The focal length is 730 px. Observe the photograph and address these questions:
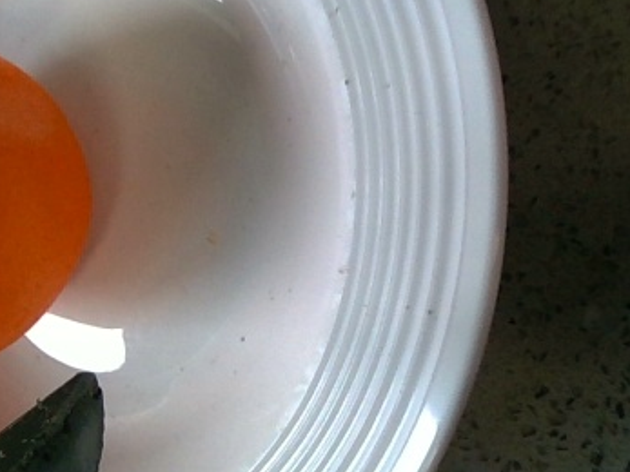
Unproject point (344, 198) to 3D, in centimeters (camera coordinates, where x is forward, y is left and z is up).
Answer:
(14.1, -0.6, 0.7)

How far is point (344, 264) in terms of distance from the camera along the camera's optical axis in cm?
13.7

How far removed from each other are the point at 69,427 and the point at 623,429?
0.105 metres

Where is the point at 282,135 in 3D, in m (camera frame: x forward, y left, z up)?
(0.159, 0.007, 0.022)

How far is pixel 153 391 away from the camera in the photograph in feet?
0.579

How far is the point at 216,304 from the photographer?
0.170m

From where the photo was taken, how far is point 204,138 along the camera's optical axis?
0.171 metres

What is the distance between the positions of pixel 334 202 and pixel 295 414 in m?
0.043

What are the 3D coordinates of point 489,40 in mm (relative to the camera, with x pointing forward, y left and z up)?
(114, -28, 31)

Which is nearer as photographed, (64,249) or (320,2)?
(320,2)

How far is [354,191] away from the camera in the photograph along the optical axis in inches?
5.30

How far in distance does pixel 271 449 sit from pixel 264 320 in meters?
0.031

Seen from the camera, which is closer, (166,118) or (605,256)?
(605,256)

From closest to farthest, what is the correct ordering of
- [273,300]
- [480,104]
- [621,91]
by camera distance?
1. [480,104]
2. [621,91]
3. [273,300]

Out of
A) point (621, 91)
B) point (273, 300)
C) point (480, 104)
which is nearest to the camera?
point (480, 104)

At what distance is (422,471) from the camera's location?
119mm

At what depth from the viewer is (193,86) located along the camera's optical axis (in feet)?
0.562

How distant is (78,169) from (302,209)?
0.174 feet

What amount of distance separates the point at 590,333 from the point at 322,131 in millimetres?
67

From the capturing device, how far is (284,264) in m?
0.160

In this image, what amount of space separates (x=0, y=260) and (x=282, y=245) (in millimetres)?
58

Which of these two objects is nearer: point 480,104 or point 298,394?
point 480,104

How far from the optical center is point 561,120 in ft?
0.462
